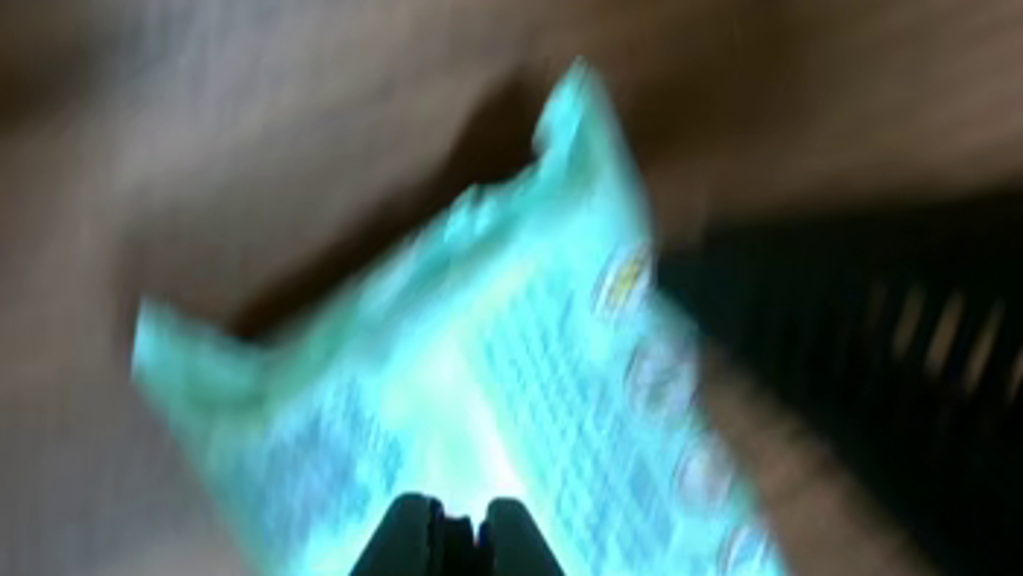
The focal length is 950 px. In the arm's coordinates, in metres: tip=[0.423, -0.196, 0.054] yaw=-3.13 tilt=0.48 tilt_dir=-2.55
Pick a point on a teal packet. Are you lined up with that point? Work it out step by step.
Teal packet: pixel (486, 378)
Going straight down, the gripper lands at: (321, 386)
Gap right in the picture ≈ 0.026 m
Gap up in the picture ≈ -0.003 m
Picture right, in the arm's axes = (cos(yaw), sin(yaw)) = (cos(-3.13), sin(-3.13)) = (-1.000, -0.012)
Picture up, in the arm's axes = (-sin(yaw), cos(yaw)) = (0.012, -1.000)
Move = gap right * picture right + gap up * picture up = 0.026 * (-1.000, -0.012) + (-0.003) * (0.012, -1.000) = (-0.026, 0.003) m
Target = tip + move = (0.423, -0.196) + (-0.026, 0.003) = (0.397, -0.193) m
Distance to move = sqrt((-0.026)^2 + 0.003^2) = 0.026 m
Lined up (within 0.02 m)? 0.026 >= 0.02, so no
